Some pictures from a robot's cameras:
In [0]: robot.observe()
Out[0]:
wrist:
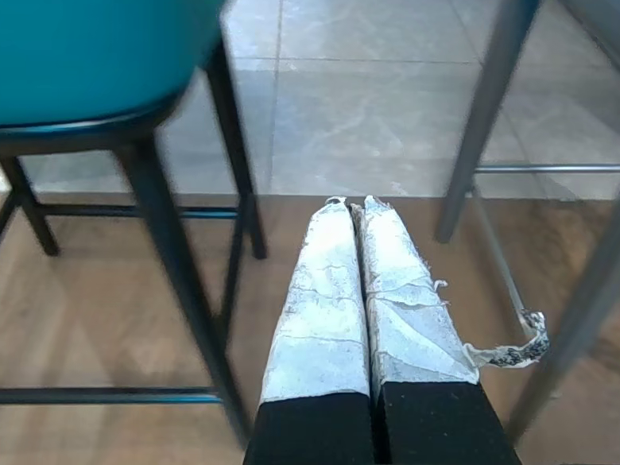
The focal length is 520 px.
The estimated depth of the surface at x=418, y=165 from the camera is 1206 mm.
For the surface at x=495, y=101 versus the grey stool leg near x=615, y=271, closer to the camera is the grey stool leg near x=615, y=271.
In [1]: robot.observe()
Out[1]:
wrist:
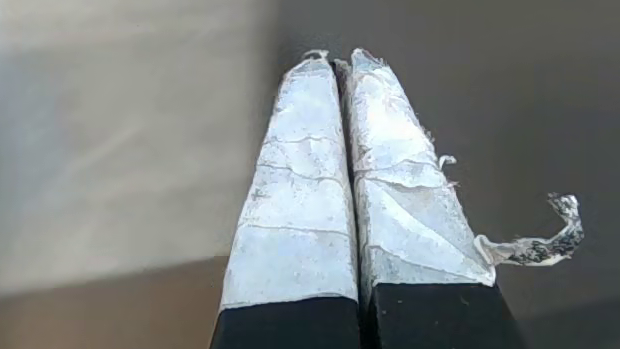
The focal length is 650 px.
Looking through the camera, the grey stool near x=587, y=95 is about 382 mm away.
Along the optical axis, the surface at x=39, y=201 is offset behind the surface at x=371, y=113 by 891 mm.
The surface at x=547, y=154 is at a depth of 366 mm.
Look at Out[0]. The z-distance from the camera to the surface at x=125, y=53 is 323 mm.
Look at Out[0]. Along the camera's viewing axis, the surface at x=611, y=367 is 849 mm out.
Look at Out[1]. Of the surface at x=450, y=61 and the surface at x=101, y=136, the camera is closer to the surface at x=450, y=61.
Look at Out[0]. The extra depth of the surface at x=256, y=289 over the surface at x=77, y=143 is 586 mm.
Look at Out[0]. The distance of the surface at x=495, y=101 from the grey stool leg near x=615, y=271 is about 399 mm.
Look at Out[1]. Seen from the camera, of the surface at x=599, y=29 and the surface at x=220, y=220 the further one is the surface at x=220, y=220.
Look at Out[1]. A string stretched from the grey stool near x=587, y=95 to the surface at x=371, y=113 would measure 312 mm.
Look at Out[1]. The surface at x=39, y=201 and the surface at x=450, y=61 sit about 800 mm from each other.
